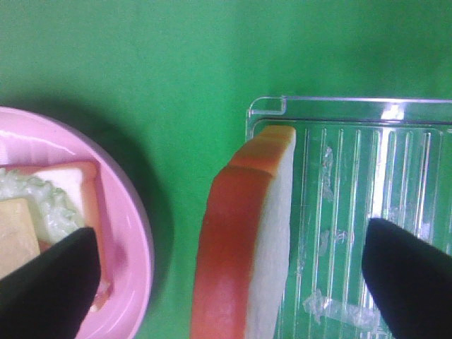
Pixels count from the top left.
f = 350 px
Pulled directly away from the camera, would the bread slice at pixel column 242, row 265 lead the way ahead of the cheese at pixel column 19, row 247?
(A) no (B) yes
(A)

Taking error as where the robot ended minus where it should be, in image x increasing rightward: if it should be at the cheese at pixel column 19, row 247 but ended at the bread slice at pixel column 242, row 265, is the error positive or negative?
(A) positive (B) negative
(A)

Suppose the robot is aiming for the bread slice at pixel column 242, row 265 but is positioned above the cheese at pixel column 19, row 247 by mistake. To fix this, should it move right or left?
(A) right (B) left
(A)

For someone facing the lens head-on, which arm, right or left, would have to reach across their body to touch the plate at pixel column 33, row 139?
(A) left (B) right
(A)

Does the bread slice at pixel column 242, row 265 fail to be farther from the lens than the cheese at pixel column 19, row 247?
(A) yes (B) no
(A)

